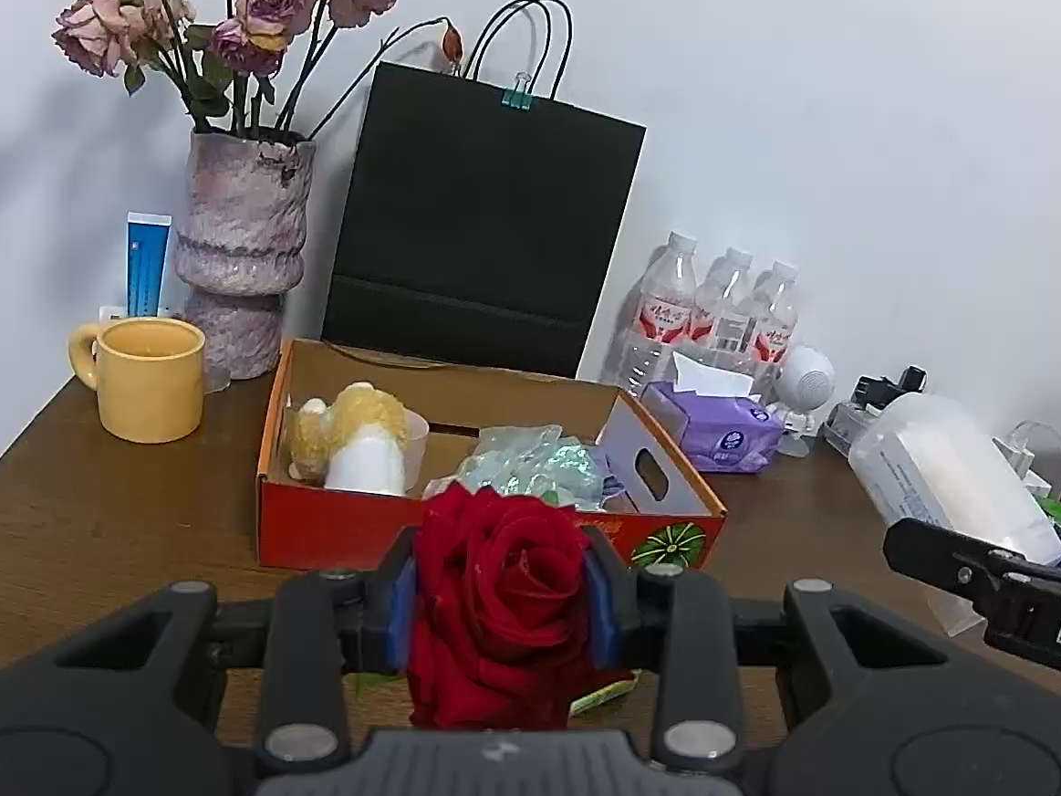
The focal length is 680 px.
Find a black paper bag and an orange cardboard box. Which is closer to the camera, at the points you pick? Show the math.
Black paper bag: pixel (482, 238), depth ≈ 61.7 cm
Orange cardboard box: pixel (346, 520), depth ≈ 40.8 cm
Depths: 40.8 < 61.7
Answer: orange cardboard box
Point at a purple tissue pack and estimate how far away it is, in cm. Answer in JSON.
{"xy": [719, 434], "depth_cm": 68.6}
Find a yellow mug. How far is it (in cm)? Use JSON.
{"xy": [148, 392], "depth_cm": 48.7}
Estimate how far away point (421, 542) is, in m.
0.13
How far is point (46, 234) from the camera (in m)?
0.66
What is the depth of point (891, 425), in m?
0.22
